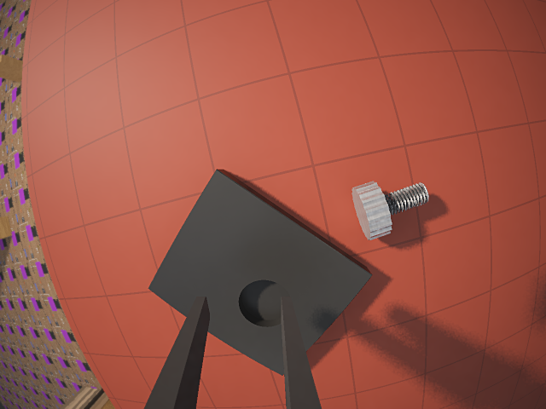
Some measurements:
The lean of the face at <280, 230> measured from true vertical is 90°.
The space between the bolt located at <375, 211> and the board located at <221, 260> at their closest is 1.4 centimetres.
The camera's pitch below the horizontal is 82°.
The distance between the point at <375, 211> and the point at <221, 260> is 8.4 centimetres.
